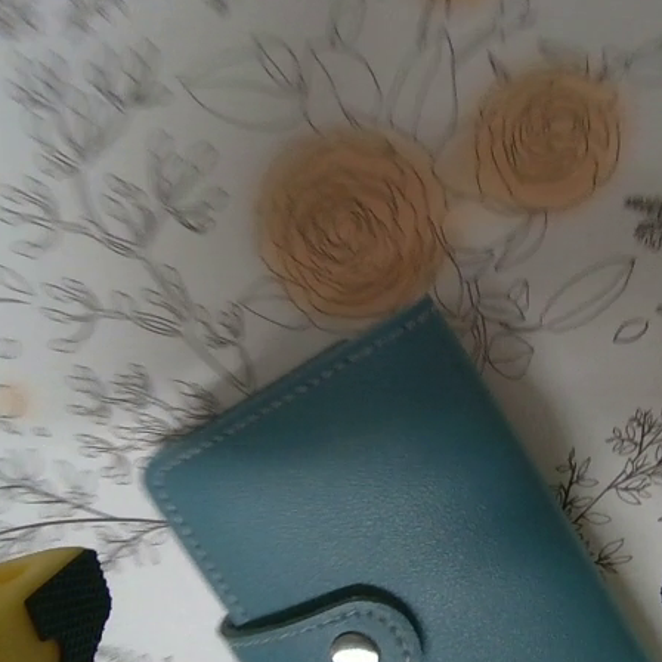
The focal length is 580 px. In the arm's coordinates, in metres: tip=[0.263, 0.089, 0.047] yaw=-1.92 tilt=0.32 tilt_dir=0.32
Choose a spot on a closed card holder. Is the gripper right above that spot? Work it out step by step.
Closed card holder: pixel (389, 485)
Where the gripper would land: (402, 519)
Offset right in the picture: about -0.002 m
Offset up in the picture: about 0.007 m
Picture right, in the arm's axes = (cos(yaw), sin(yaw)) = (cos(-1.92), sin(-1.92)) = (-0.342, -0.940)
Picture up, in the arm's axes = (-sin(yaw), cos(yaw)) = (0.940, -0.342)
Move = offset right * picture right + offset up * picture up = -0.002 * (-0.342, -0.940) + 0.007 * (0.940, -0.342) = (0.007, -0.001) m
New position = tip + move = (0.263, 0.089) + (0.007, -0.001) = (0.270, 0.088) m
Length of the move = sqrt(0.007^2 + (-0.001)^2) = 0.007 m
Lined up (within 0.02 m)? 0.007 < 0.02, so yes
